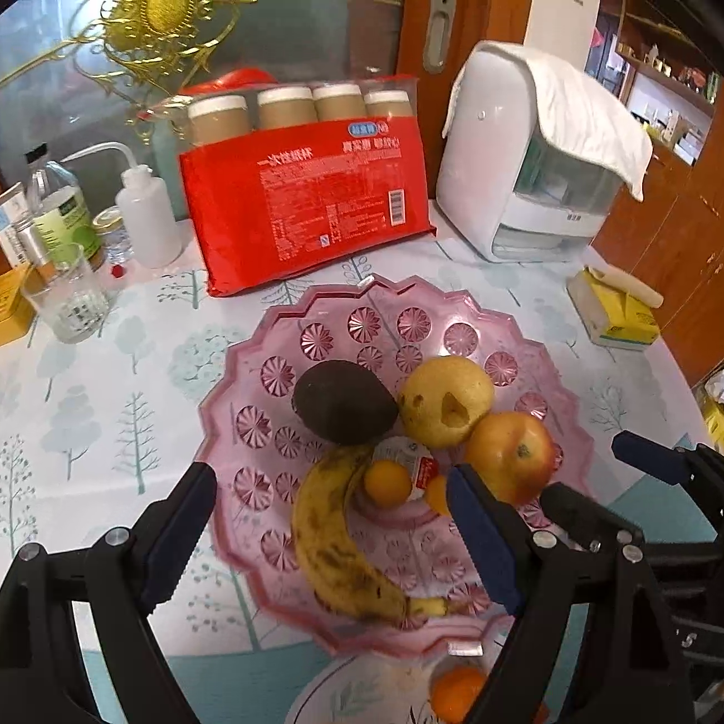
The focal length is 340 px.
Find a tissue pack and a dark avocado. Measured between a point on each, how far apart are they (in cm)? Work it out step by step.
Tissue pack: at (613, 318), depth ≈ 31.3 cm
Dark avocado: at (343, 401), depth ≈ 22.2 cm
Offset across the image ≈ 35.9 cm
Depth offset = 31.3 − 22.2 = 9.1 cm
Straight-line distance = √(offset across the image² + depth offset²) = √(35.9² + 9.1²) = 37.0 cm
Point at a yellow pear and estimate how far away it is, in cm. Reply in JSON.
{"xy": [443, 399], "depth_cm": 22.9}
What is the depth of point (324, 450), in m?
0.26
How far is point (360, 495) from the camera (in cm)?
24.4
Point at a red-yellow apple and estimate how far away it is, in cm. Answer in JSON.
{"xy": [510, 454], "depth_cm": 18.9}
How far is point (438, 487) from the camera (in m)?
0.23
